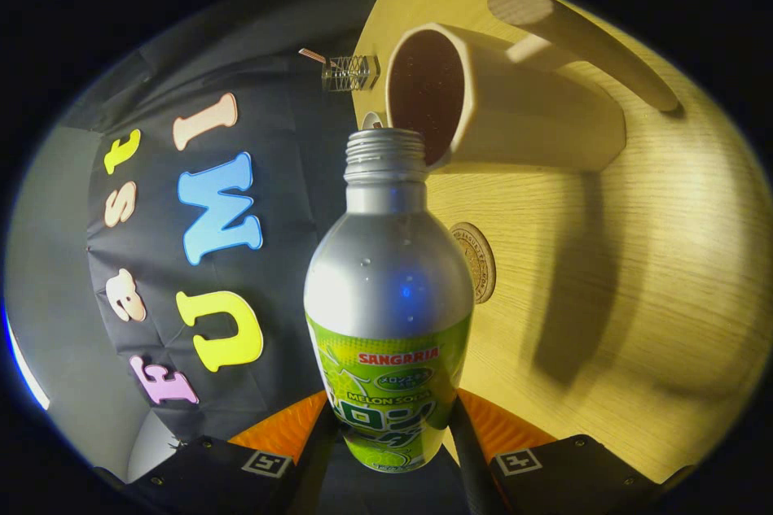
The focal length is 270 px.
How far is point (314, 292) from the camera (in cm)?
8.5
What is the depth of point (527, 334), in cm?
23.4
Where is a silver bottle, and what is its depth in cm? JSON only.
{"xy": [388, 286], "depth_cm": 7.7}
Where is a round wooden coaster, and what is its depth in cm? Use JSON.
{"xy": [475, 247], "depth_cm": 28.3}
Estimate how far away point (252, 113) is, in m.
0.614
